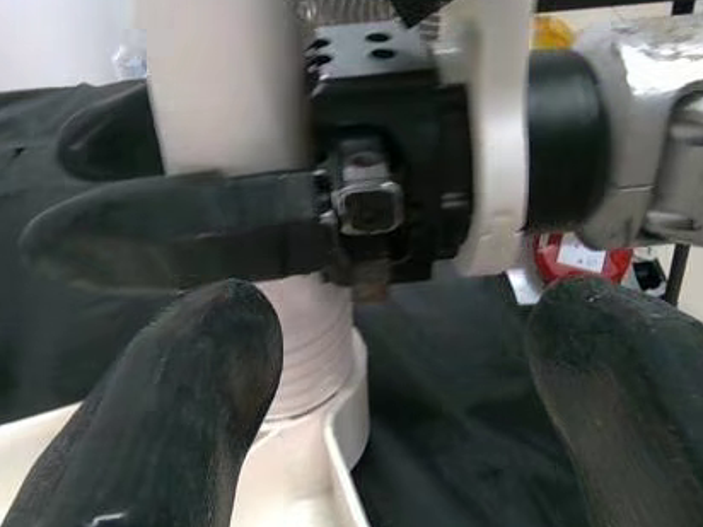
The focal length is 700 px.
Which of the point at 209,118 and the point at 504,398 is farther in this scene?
the point at 504,398

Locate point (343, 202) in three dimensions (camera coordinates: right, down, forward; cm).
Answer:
(-0.2, -1.3, 14.3)

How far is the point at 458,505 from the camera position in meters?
0.22

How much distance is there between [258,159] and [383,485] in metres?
0.13

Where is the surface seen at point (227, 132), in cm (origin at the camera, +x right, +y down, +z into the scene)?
(-2.6, -2.8, 14.7)

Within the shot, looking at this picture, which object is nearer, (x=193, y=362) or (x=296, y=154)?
(x=193, y=362)

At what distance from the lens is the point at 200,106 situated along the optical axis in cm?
14.5

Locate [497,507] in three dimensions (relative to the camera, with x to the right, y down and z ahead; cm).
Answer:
(4.6, 7.8, 21.9)

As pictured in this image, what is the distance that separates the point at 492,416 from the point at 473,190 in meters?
0.12

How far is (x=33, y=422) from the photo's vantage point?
232 mm

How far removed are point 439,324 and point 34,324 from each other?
0.18m

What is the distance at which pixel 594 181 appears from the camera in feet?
0.55

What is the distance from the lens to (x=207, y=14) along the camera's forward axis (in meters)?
0.14

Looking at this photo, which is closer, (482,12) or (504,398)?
(482,12)

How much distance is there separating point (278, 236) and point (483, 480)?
4.97 inches

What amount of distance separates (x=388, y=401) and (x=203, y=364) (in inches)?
7.72

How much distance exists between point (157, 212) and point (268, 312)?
5.9 centimetres

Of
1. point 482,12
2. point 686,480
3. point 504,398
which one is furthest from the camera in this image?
point 504,398

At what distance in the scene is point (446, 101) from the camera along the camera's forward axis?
15.2 centimetres

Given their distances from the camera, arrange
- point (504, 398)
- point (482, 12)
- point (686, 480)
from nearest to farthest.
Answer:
point (686, 480) < point (482, 12) < point (504, 398)

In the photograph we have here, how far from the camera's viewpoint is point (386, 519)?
22.2cm

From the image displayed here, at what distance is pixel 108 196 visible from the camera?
148mm

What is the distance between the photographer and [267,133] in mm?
149
